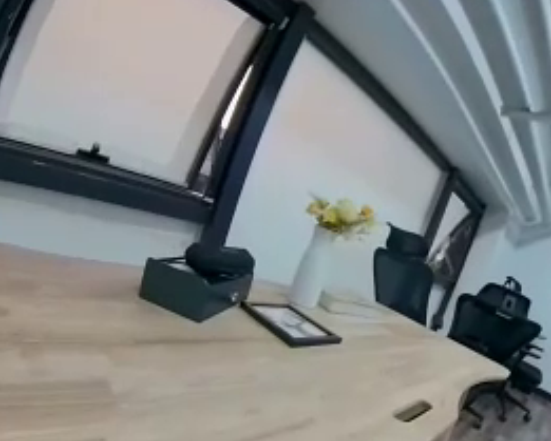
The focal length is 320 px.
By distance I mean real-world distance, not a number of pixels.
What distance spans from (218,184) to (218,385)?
0.936 m

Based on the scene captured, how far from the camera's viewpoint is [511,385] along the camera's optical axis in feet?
6.608

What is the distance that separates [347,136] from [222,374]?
4.758 ft

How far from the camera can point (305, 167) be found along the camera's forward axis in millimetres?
1538

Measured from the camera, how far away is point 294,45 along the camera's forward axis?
1240 millimetres

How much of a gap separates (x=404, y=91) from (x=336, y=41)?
461 mm

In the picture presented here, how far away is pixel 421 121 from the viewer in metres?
1.828

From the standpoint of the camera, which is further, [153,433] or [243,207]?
[243,207]

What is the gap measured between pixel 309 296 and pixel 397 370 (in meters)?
0.362

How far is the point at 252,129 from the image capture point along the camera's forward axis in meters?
1.237

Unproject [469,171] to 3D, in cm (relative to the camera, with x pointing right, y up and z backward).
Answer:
(147.7, 45.3, -223.2)

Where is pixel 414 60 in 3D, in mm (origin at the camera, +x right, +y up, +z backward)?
(583, 768, -1355)

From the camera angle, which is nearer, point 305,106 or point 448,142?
point 305,106

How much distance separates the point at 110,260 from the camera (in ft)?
3.720

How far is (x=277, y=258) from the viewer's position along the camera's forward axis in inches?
60.70

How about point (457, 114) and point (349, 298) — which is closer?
point (349, 298)

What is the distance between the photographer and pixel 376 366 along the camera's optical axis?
57.7cm

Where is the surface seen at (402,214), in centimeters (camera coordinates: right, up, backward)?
(85.2, 6.9, -209.1)

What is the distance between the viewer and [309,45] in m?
1.387

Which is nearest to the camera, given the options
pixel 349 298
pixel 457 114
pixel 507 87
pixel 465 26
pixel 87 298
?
pixel 87 298

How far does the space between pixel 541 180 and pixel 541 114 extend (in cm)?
115.0

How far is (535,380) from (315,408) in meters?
2.768

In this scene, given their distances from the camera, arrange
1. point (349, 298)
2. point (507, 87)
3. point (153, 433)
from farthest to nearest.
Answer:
point (507, 87)
point (349, 298)
point (153, 433)
